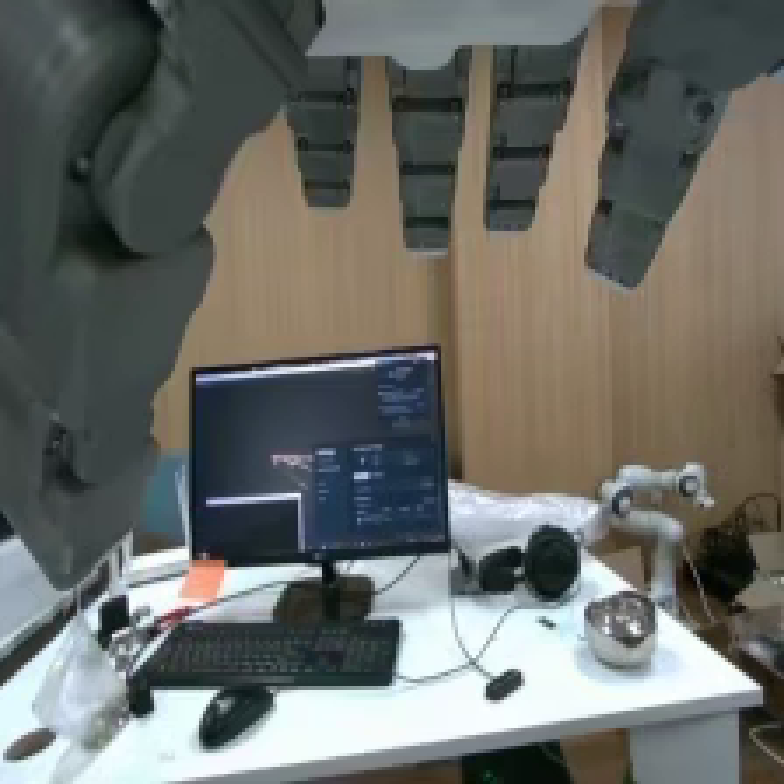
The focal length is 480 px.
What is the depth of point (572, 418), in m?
2.583
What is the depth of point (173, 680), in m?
0.793
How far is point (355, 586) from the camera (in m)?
1.053
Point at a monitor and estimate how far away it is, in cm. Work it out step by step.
Pixel: (320, 460)
Edge pixels: (195, 467), (446, 449)
Apparent span = √((446 - 195)² + (467 - 449)²) = 252 px
True span ≈ 53.9 cm
Depth = focal length × true span / apparent span = 480 × 53.9 / 252 = 102.7 cm
